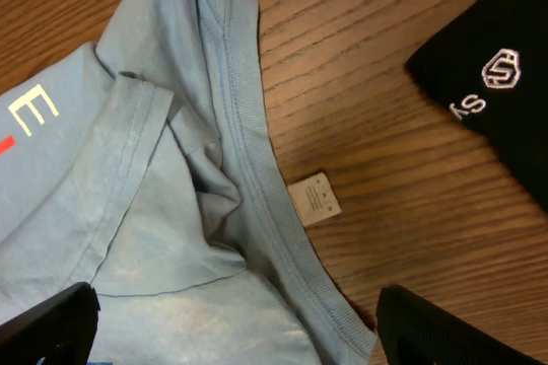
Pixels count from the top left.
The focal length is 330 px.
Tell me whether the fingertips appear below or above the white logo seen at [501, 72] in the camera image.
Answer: Below.
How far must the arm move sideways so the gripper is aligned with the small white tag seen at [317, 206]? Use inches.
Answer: right: 1.9
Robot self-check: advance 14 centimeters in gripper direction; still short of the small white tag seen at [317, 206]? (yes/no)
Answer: No.
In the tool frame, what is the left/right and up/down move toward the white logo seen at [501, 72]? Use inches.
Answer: right: 4.7, up: 2.1
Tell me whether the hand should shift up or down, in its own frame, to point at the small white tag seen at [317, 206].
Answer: down
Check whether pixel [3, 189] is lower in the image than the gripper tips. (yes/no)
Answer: No.
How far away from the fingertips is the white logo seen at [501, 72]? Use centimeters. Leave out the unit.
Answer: 15.7
